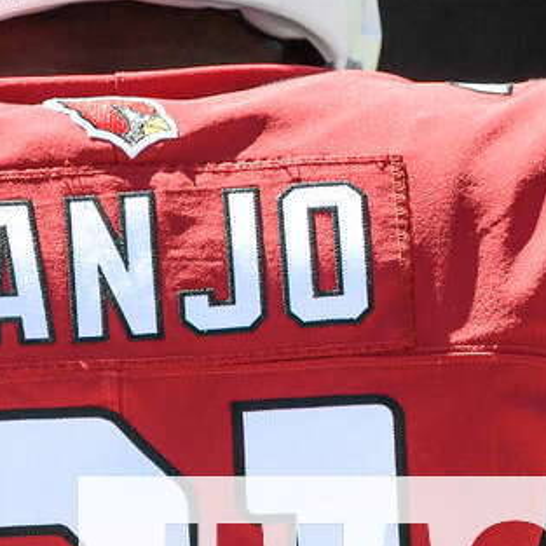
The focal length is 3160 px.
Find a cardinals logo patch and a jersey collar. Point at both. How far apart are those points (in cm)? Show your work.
Cardinals logo patch: at (119, 121), depth ≈ 141.7 cm
Jersey collar: at (117, 82), depth ≈ 147.3 cm
Gap across the image ≈ 2.2 cm
Depth gap = 147.3 − 141.7 = 5.6 cm
Straight-line distance = √(gap across the image² + depth gap²) = √(2.2² + 5.6²) = 6.0 cm
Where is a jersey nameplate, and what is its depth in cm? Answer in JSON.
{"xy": [116, 260], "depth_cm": 137.7}
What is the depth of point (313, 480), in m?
1.376
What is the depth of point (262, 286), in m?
1.374
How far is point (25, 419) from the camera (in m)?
1.372
